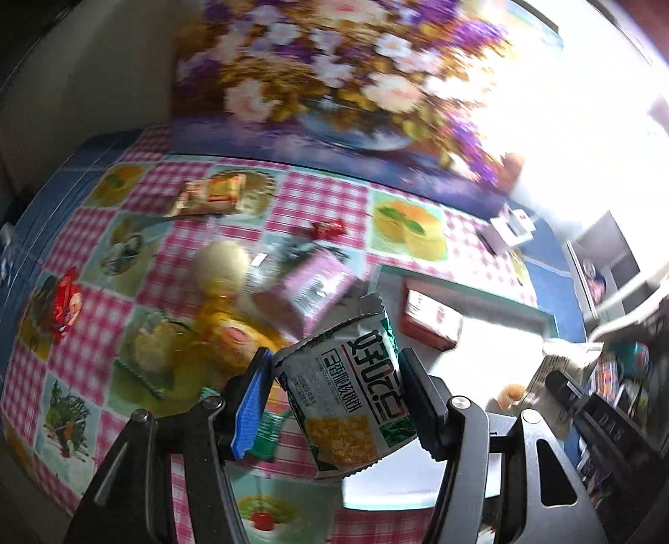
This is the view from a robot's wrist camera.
Operator: What's the as-the-crow-flies distance from the point at (521,134) to the point at (376,329), in cm? Return JSON.
Robot: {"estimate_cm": 40.9}
Operator: Does the gap between the lens and the point at (201,243) exceed 10 cm? Return JSON.
Robot: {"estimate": true}
Operator: Depth to the point at (432,199), please. Answer in cm. Return JSON.
Robot: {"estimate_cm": 38.1}
Operator: What is the depth value of the point at (376,329), in cm? Return JSON.
Robot: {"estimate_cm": 10.5}
Operator: The point at (201,243) is how far from the point at (351,103), in cm? Return JSON.
Robot: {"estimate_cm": 27.2}
